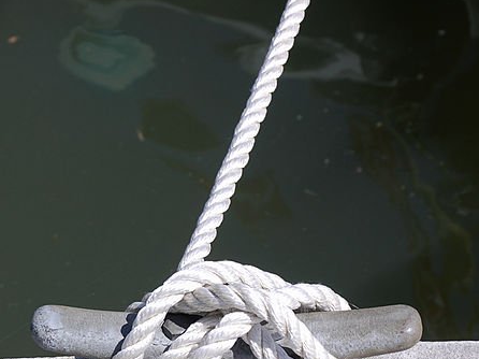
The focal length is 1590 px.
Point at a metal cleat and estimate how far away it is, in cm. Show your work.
Position in the image: (240, 358)
Opposite edges: (34, 339), (411, 345)
Apparent size = sqrt((411 - 34)**2 + (345 - 339)**2) = 377 px
Real size ~ 24.5 cm
Depth = focal length * real size / apparent size = 1590 * 24.5 / 377 = 103.3 cm
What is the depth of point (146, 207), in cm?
157.3
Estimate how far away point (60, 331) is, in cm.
102.9
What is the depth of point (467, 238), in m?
1.551
